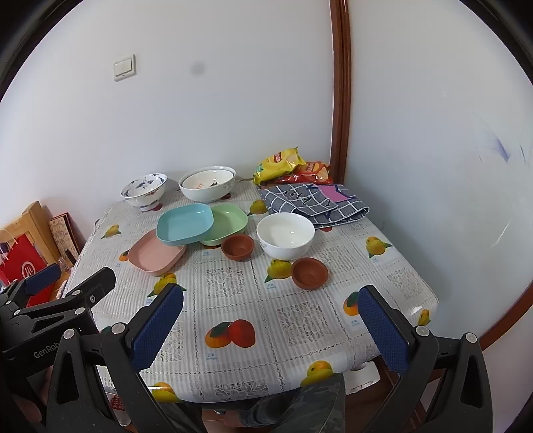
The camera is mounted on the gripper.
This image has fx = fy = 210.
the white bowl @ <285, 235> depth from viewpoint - 475 millimeters
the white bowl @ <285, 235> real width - 117 millimeters
